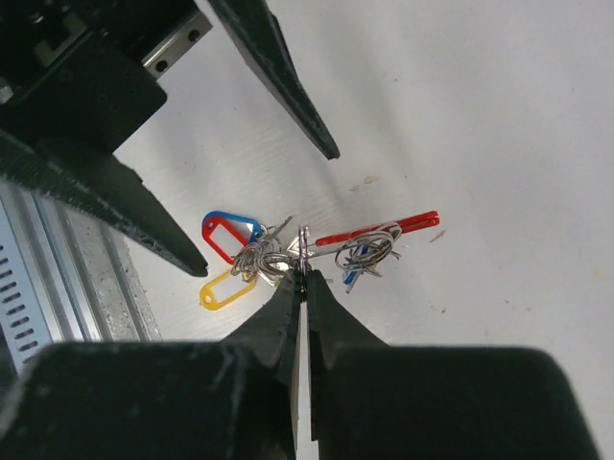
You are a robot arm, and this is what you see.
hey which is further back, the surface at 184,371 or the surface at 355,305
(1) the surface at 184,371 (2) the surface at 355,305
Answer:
2
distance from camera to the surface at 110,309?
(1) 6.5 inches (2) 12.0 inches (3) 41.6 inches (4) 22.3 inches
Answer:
2
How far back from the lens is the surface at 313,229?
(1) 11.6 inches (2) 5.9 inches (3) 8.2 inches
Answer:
1
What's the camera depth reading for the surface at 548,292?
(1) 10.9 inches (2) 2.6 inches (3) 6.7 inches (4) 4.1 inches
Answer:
1
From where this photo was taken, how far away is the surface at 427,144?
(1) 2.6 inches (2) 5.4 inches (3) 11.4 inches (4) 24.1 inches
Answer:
3
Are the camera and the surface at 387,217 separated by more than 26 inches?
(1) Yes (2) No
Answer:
2
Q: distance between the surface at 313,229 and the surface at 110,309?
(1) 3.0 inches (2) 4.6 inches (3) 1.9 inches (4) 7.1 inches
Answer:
4
